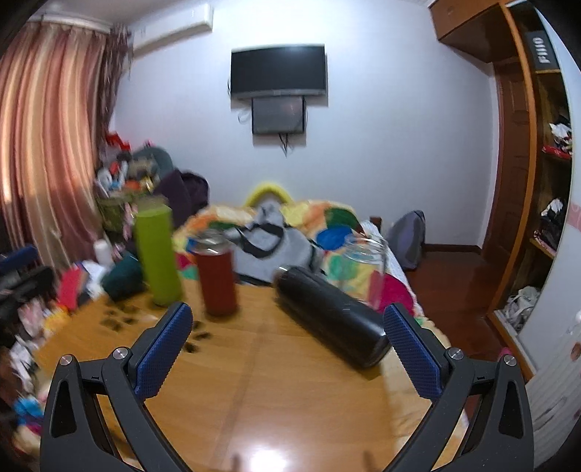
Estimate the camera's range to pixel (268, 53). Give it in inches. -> 52.2 in or so.
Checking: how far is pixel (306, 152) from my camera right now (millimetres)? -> The camera is 1678 mm from pixel (306, 152).
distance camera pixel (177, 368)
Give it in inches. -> Approximately 8.5 in.
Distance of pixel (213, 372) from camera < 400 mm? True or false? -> True.
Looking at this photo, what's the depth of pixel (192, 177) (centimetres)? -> Its depth is about 110.2 cm.
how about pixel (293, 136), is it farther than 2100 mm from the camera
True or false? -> False.
